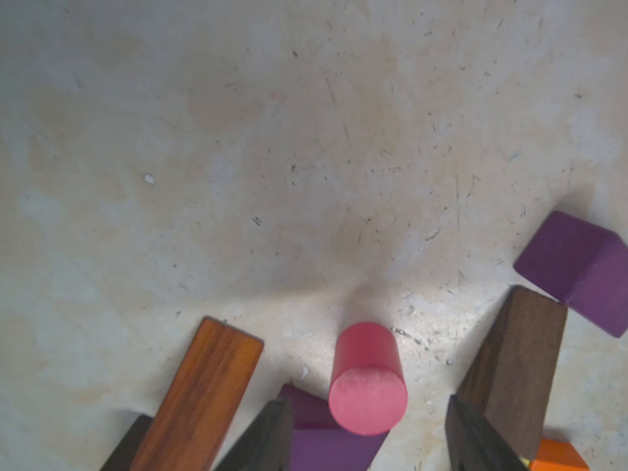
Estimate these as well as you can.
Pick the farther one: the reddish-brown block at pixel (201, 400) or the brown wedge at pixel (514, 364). The reddish-brown block
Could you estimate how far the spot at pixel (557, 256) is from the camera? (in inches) 4.0 inches
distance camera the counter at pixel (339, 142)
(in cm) 11.7 centimeters
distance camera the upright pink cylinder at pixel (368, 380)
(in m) 0.103 meters
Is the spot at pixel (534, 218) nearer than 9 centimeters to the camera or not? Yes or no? No
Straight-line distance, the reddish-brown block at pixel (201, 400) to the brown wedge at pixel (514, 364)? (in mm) 136 millimeters
